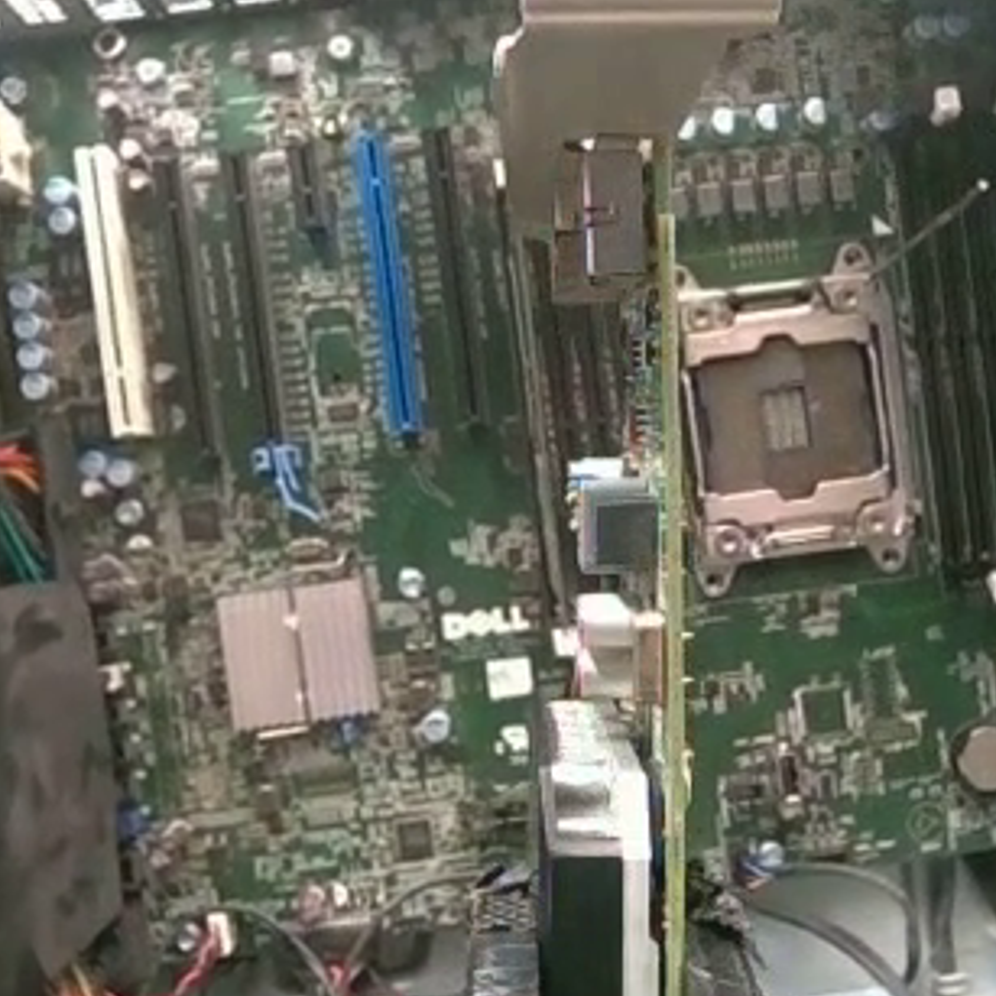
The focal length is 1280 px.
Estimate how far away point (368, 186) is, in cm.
38.2
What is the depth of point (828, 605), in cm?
40.1
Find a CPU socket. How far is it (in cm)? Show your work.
Position in the image: (793, 381)
Endpoints: (775, 287), (809, 554)
Size in pixels = sqrt((809 - 775)**2 + (554 - 287)**2) = 269 px
Actual size ~ 8.3 cm
Depth = focal length * actual size / size in pixels = 1280 * 8.3 / 269 = 39.5 cm
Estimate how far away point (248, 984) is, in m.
0.397
